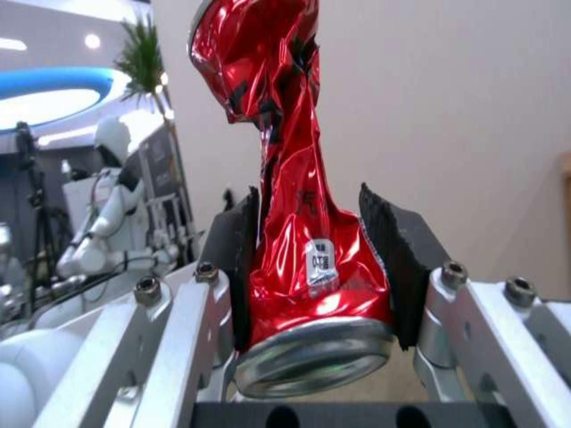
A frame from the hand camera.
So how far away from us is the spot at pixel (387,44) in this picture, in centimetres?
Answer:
121.4 cm.
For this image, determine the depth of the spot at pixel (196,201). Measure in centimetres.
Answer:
241.5 cm.
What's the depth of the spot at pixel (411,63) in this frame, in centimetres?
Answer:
116.6 cm.
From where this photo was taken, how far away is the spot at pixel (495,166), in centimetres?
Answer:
105.1 cm.
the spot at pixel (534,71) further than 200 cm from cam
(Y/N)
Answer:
N.
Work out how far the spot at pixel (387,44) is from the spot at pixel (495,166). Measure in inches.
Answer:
21.6 in.
